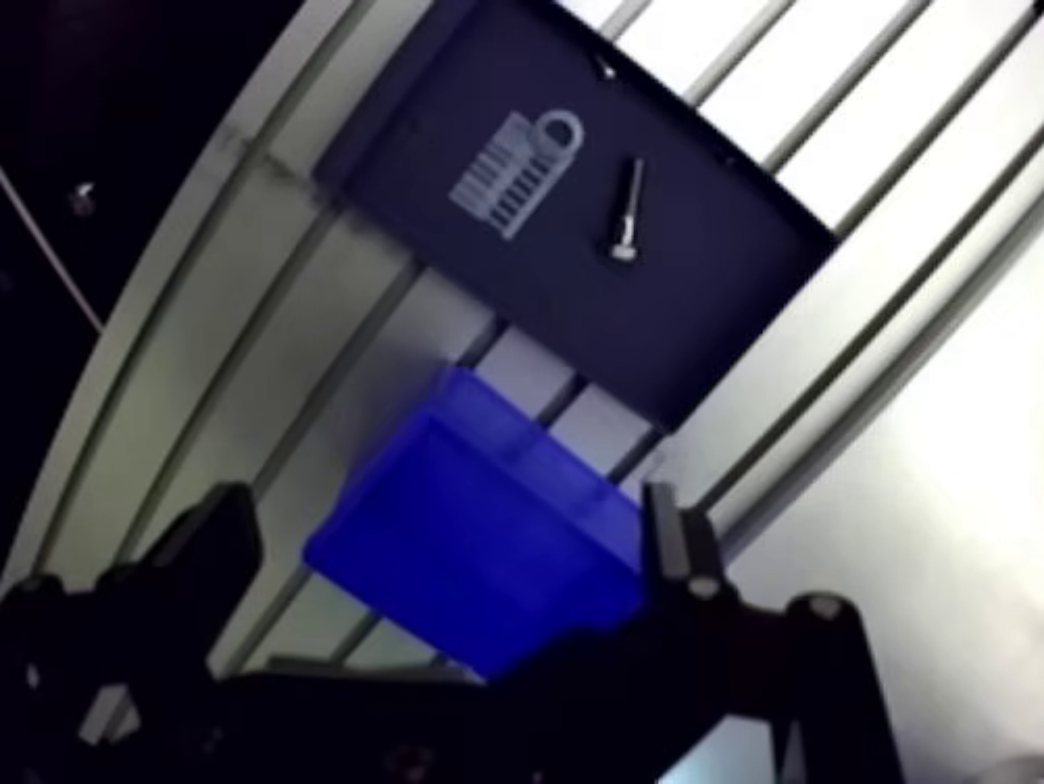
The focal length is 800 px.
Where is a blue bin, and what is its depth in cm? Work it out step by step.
Pixel: (476, 541)
Opposite edges: (419, 637), (566, 450)
Apparent size = √((566 − 419)² + (637 − 450)²) = 238 px
Physical size ≈ 11.8 cm
Distance from the camera = focal length × physical size ÷ apparent size = 800 × 11.8 ÷ 238 = 39.7 cm
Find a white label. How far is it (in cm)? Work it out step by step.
Pixel: (519, 163)
Opposite edges: (478, 218), (561, 111)
Apparent size = √((561 − 478)² + (218 − 111)²) = 135 px
Physical size ≈ 6.3 cm
Distance from the camera = focal length × physical size ÷ apparent size = 800 × 6.3 ÷ 135 = 37.3 cm
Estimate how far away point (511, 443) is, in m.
0.362
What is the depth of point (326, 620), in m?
0.455
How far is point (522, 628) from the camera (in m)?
0.447
